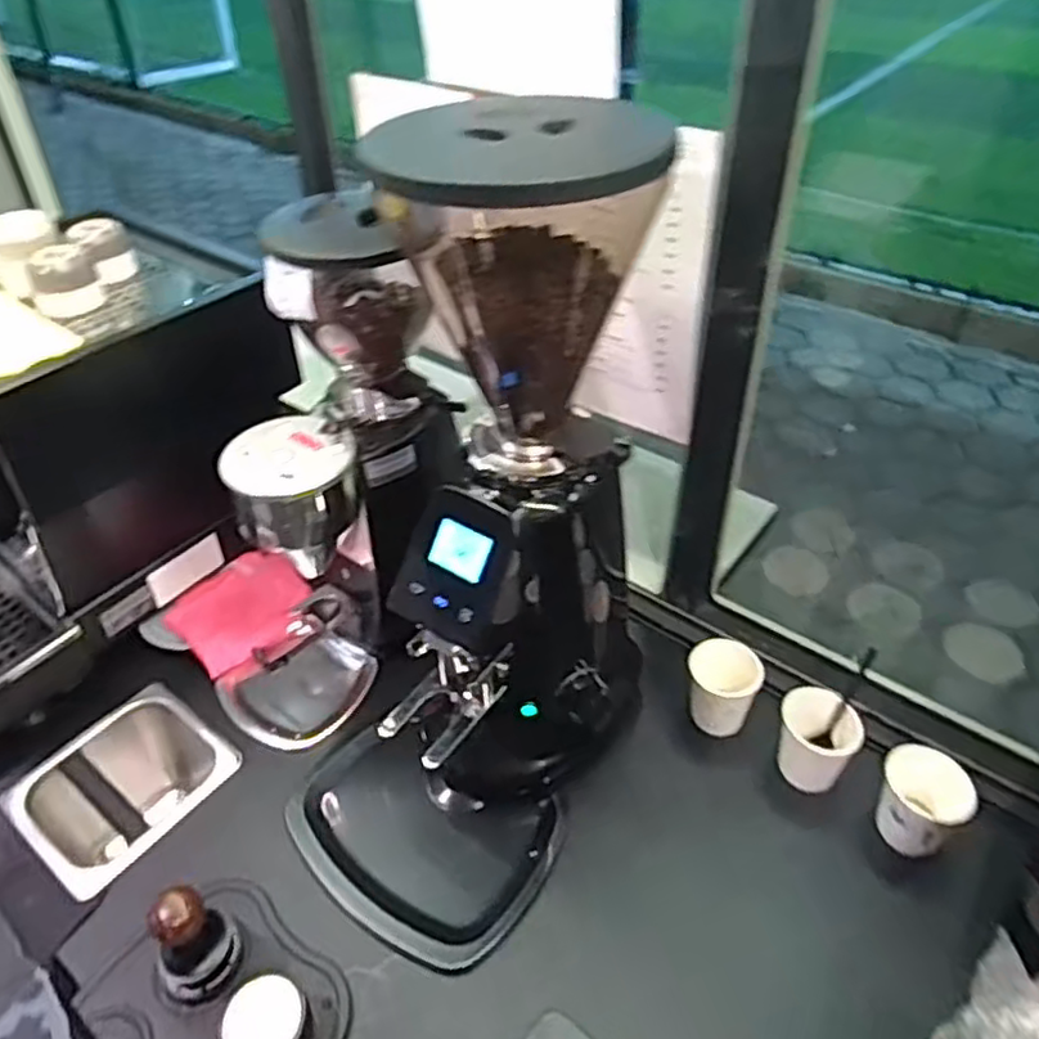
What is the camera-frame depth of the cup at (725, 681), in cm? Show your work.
Edges: (725, 637), (725, 739)
Physical span across the view ≈ 10.2 cm
Apparent span = 739 - 637 = 102 px
Focal length ≈ 800 px
Depth = focal length × physical span / apparent span = 800 × 10.2 / 102 = 80.0 cm
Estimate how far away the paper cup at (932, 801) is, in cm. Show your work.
Edges: (914, 743), (914, 859)
Physical span across the view ≈ 10.4 cm
Apparent span = 859 - 743 = 116 px
Depth = focal length × physical span / apparent span = 800 × 10.4 / 116 = 71.7 cm
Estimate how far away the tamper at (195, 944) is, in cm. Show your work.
Edges: (189, 885), (189, 1005)
Physical span across the view ≈ 9.4 cm
Apparent span = 1005 - 885 = 120 px
Depth = focal length × physical span / apparent span = 800 × 9.4 / 120 = 62.7 cm
